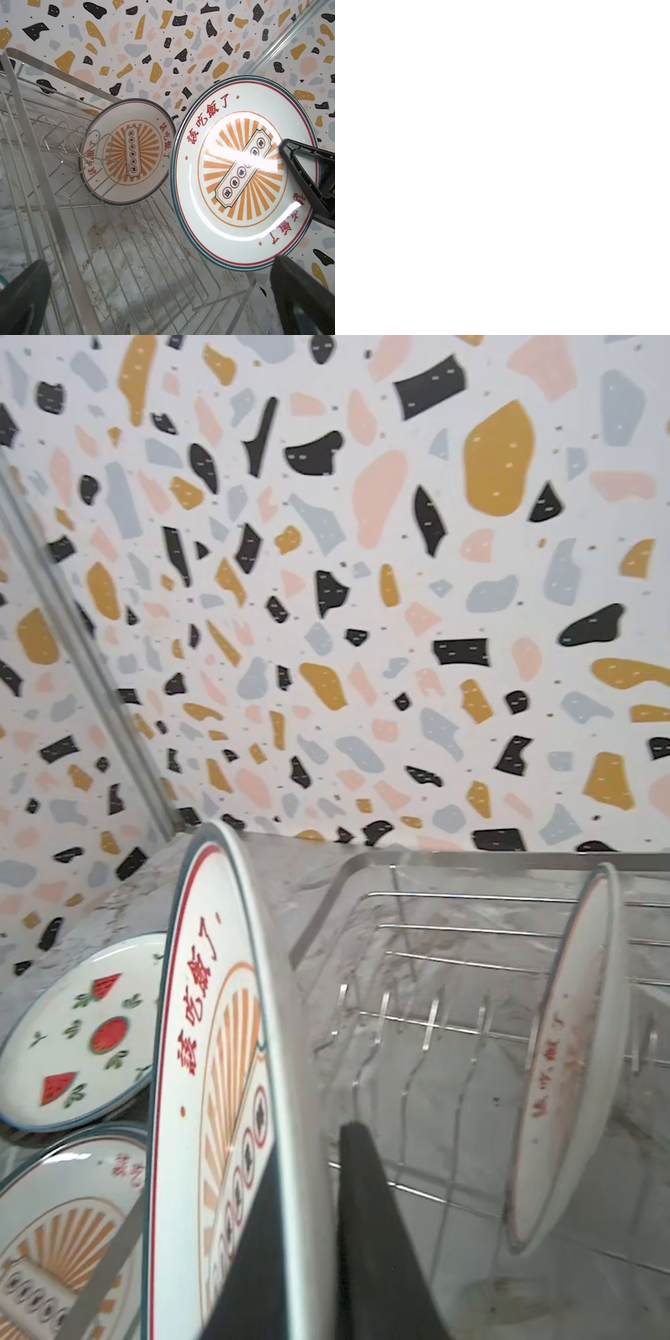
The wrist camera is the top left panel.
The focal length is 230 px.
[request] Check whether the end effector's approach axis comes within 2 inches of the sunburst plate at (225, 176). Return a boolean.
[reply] False
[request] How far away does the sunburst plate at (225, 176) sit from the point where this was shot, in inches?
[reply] 9.3 inches
